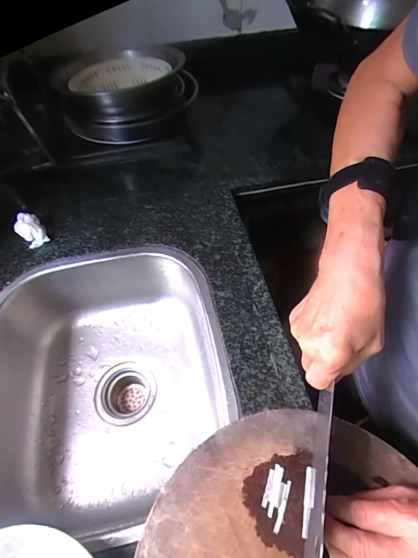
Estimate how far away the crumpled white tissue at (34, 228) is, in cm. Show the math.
Opposite edges: (18, 213), (41, 246)
Real size ≈ 7.0 cm
Apparent size = √((41 − 18)² + (246 − 213)²) = 40 px
Focal length ≈ 310 px
Distance from the camera = focal length × real size / apparent size = 310 × 7.0 / 40 = 54.2 cm
